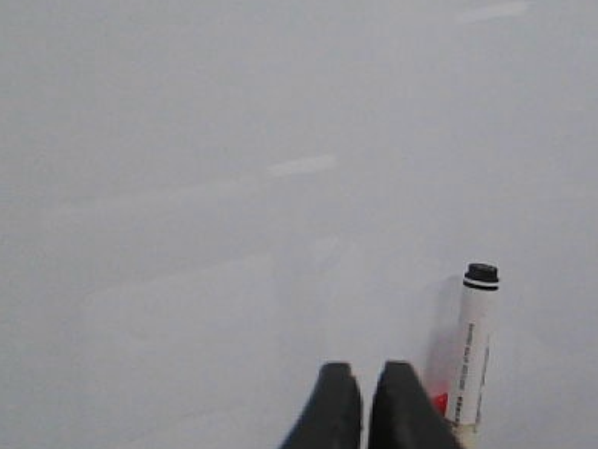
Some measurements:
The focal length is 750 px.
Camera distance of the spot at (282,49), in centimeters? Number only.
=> 28.4
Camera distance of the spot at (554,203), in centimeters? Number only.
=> 35.5
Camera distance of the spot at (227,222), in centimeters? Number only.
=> 29.3
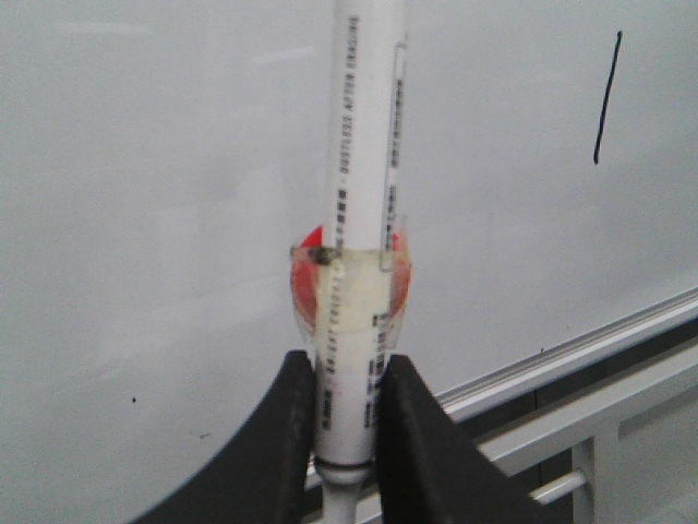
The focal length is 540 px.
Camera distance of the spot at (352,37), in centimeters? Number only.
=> 10.8
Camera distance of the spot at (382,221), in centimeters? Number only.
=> 11.2
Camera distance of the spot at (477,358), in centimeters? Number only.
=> 28.8
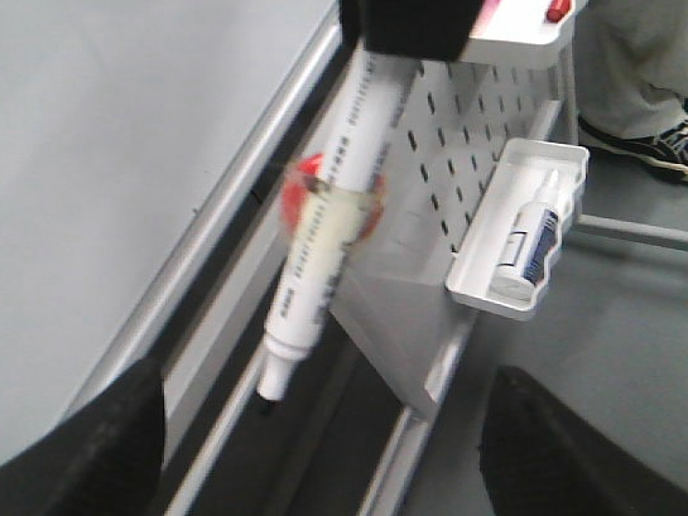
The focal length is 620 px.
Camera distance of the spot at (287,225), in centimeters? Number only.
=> 16.5
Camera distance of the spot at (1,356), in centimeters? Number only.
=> 22.6
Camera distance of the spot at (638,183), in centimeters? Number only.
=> 121.7
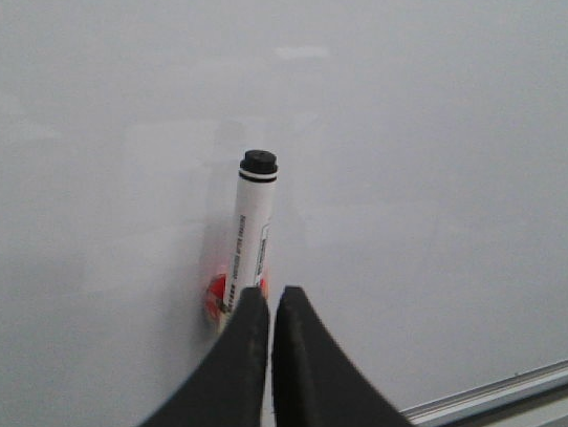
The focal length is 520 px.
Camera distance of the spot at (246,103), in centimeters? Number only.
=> 21.6
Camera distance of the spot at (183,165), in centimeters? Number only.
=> 21.8
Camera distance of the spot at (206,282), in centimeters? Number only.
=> 24.9
